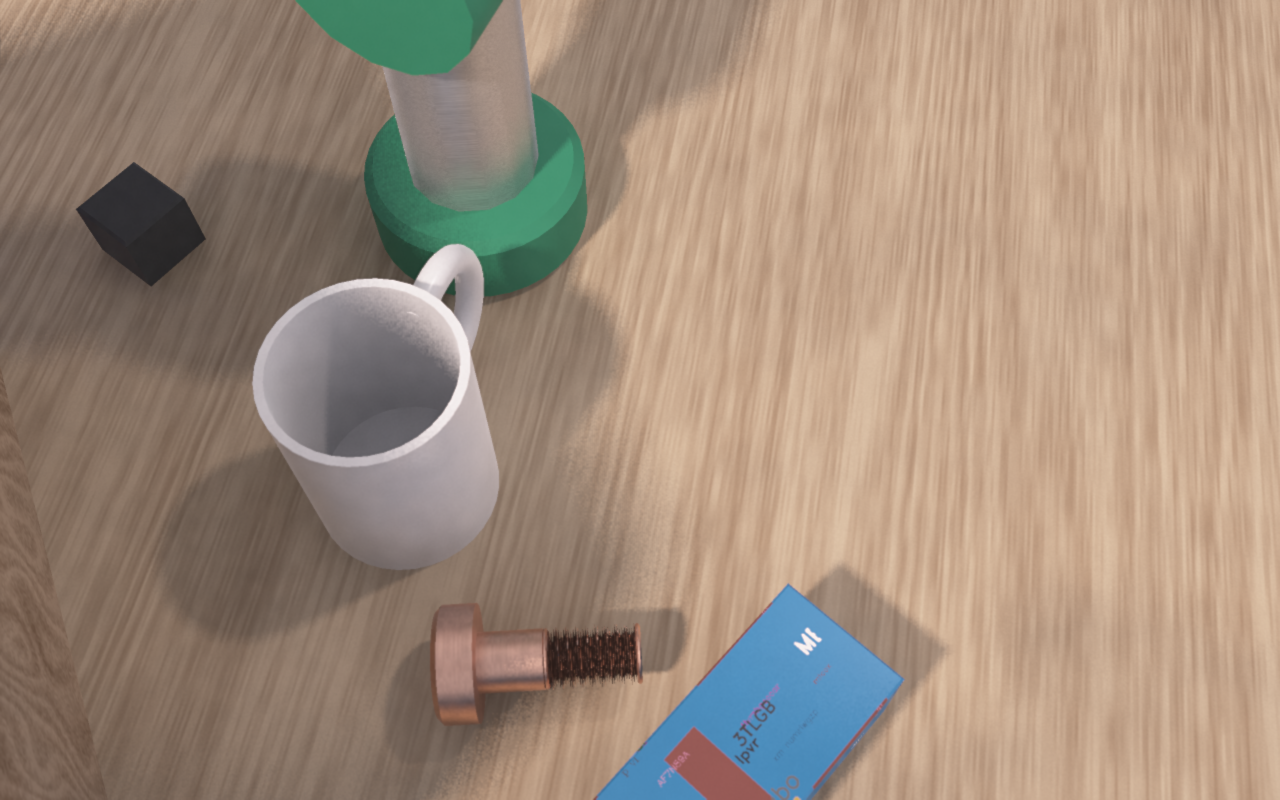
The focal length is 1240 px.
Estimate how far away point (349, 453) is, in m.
0.449
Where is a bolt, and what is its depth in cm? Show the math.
Location: (516, 661)
Endpoints: (430, 666), (641, 653)
Apparent span = √((641 - 430)² + (666 - 653)²) = 211 px
Physical span ≈ 6.5 cm
Distance from the camera = focal length × physical span / apparent span = 1240 × 6.5 / 211 = 38.2 cm
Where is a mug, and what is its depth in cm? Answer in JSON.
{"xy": [379, 399], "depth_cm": 44.9}
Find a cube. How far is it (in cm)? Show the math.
Location: (142, 223)
Endpoints: (108, 183), (177, 263)
Apparent span = √((177 - 108)² + (263 - 183)²) = 106 px
Physical span ≈ 3.9 cm
Distance from the camera = focal length × physical span / apparent span = 1240 × 3.9 / 106 = 45.6 cm
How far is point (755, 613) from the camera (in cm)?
42.4
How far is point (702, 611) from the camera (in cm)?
42.5
